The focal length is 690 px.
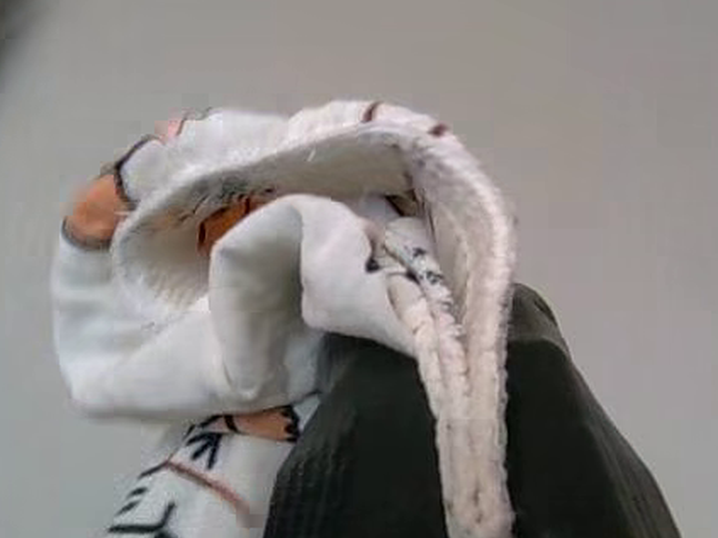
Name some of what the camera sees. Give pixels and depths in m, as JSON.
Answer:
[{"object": "printed garment", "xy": [267, 269], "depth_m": 0.080}]

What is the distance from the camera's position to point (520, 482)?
5.7cm

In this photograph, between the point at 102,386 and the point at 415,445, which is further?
the point at 102,386

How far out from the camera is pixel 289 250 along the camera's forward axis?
0.255 ft

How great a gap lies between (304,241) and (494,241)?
0.020 metres

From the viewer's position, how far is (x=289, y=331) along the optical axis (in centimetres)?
8.4

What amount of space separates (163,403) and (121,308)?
0.018 m

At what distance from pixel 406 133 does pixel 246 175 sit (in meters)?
0.023

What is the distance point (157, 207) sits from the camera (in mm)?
96

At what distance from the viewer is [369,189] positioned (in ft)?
0.277

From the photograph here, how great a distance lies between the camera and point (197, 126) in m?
0.096

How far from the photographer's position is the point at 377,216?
0.082 m

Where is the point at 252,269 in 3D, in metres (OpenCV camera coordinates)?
(-0.012, 0.000, 0.081)

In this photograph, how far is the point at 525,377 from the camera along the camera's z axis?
2.45 inches

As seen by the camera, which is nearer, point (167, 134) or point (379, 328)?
point (379, 328)

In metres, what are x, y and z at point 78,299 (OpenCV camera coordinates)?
(-0.042, 0.005, 0.104)
